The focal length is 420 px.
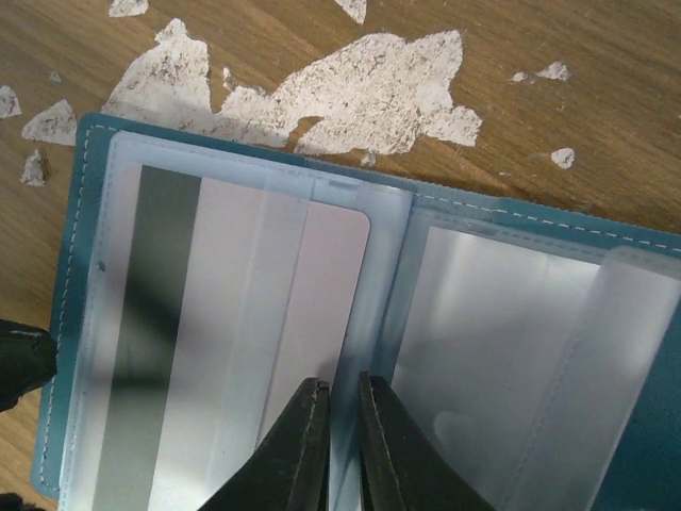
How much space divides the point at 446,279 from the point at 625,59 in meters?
0.058

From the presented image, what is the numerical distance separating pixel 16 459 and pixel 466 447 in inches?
5.07

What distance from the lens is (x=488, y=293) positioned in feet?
0.276

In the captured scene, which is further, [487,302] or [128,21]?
[128,21]

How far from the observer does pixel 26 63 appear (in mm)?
111

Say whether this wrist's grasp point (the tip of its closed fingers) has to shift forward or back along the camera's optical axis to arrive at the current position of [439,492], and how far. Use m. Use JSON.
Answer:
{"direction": "back", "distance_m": 0.044}

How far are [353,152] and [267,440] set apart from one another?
0.207 feet

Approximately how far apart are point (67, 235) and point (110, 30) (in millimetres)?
54

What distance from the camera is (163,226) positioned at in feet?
0.290

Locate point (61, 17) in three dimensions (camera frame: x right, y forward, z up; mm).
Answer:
(-74, 108, 63)

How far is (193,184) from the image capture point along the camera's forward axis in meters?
0.087

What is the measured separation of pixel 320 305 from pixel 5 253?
3.76 inches

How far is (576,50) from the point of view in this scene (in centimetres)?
8.6

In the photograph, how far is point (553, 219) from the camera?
84 mm

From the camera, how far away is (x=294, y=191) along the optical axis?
8.7 centimetres

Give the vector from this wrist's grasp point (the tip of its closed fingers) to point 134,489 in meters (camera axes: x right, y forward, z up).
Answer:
(-0.049, 0.001, -0.022)

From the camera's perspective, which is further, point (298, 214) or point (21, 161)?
point (21, 161)

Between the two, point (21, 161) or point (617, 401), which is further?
point (21, 161)

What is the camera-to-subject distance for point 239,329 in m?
0.091

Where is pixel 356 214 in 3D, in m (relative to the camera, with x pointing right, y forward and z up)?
(0.003, 0.088, 0.009)

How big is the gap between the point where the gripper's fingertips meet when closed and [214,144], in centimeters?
6.7

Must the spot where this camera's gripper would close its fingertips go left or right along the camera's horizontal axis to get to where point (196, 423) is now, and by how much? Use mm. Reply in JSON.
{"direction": "left", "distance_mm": 34}

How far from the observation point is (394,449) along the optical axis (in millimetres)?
62

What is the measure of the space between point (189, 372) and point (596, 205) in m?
0.095

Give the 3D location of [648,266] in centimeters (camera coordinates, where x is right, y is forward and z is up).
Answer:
(5.9, 7.9, -0.2)
